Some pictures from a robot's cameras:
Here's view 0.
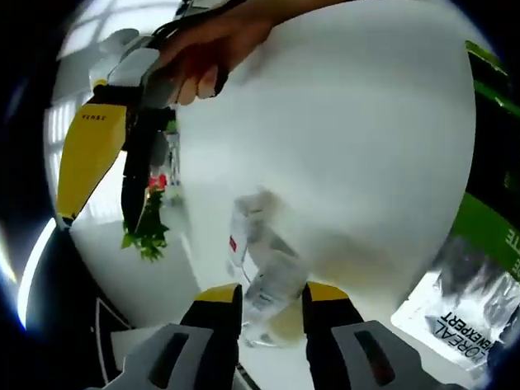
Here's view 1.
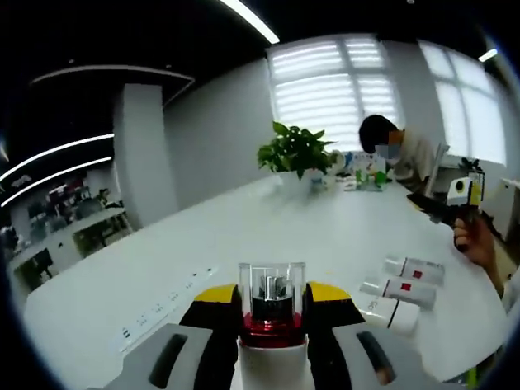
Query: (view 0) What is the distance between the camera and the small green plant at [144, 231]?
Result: Approximately 63.4 centimeters.
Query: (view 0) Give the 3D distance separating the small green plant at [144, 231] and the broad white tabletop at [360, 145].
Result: Approximately 80.8 centimeters.
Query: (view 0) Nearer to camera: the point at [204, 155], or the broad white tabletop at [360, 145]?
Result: The broad white tabletop at [360, 145].
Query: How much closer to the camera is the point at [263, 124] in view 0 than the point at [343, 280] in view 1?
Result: 9.0 centimeters.
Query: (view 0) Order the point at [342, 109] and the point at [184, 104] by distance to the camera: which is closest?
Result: The point at [342, 109].
